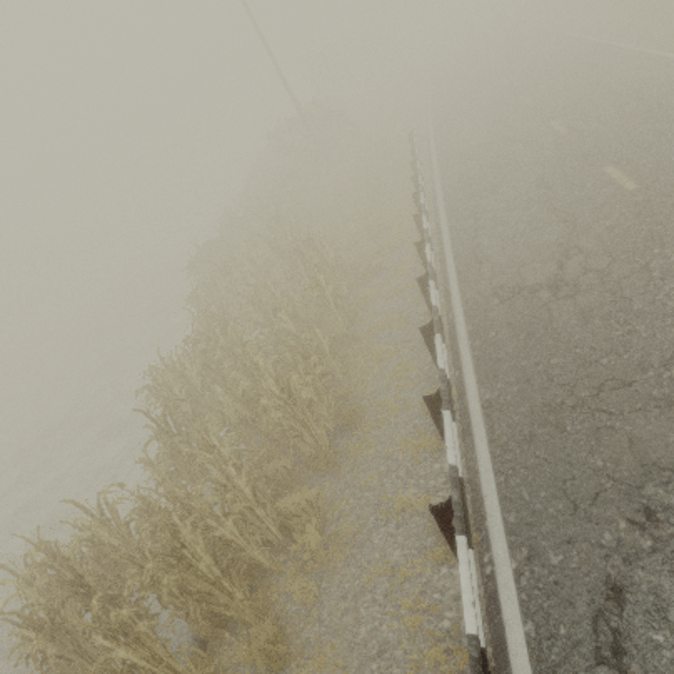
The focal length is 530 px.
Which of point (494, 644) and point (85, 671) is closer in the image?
point (494, 644)

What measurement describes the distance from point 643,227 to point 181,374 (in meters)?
9.28

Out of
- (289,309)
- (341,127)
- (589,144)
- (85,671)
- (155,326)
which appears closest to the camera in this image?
(85,671)

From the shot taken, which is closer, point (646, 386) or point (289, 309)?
point (646, 386)

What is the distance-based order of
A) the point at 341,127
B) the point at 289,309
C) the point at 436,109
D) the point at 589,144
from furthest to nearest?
the point at 341,127
the point at 436,109
the point at 589,144
the point at 289,309

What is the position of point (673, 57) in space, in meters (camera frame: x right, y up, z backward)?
(9.76, 7.98, -17.81)

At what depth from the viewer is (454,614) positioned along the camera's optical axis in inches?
208

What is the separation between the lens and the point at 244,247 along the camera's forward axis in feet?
68.1

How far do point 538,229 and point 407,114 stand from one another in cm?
2647

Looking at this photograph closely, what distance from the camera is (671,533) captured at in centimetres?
489

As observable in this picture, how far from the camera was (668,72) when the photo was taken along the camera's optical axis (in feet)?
54.7

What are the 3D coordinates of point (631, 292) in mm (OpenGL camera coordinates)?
(4288, 573, -8350)

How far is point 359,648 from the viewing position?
5.42 m

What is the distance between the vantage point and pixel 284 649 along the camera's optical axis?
17.7 ft

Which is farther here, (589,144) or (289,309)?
(589,144)

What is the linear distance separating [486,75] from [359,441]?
28.3m

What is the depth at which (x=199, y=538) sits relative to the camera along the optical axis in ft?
20.1

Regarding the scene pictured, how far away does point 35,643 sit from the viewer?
585 cm

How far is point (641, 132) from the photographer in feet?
44.6
